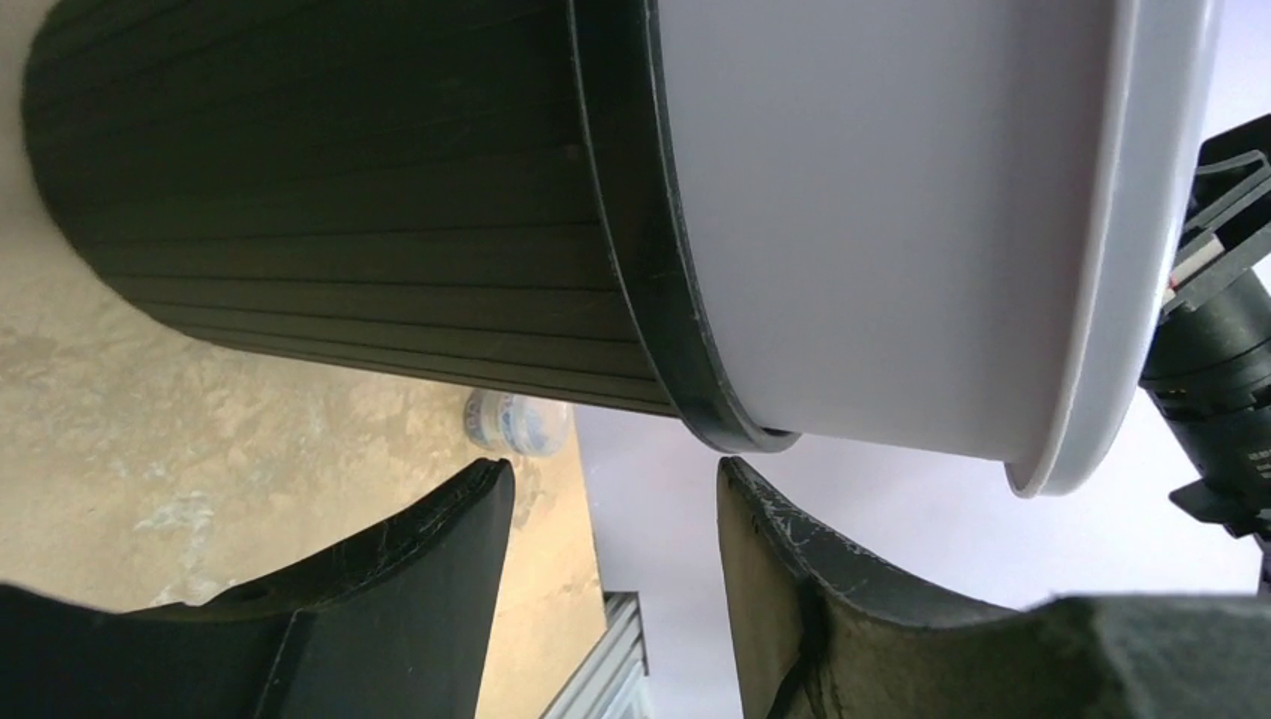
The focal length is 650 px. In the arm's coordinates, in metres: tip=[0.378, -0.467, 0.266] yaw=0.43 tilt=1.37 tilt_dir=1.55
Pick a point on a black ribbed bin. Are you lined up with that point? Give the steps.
Black ribbed bin: pixel (337, 176)
Where the gripper would land, going straight down: (42, 485)
Gap right in the picture ≈ -0.032 m, ignoring height (the point only appears right of the landing spot because of the viewpoint)
Gap up in the picture ≈ 0.073 m
Picture right, in the arm's axes = (cos(yaw), sin(yaw)) = (cos(0.43), sin(0.43)) = (0.909, 0.417)
Picture up, in the arm's axes = (-sin(yaw), cos(yaw)) = (-0.417, 0.909)
Move = gap right · picture right + gap up · picture up = -0.032 · (0.909, 0.417) + 0.073 · (-0.417, 0.909) = (-0.060, 0.053) m
New position = tip + move = (0.378, -0.467) + (-0.060, 0.053) = (0.318, -0.414) m
Length of the move = √((-0.060)² + 0.053²) = 0.080 m
Lined up (within 0.02 m)? 0.080 ≥ 0.02, so no
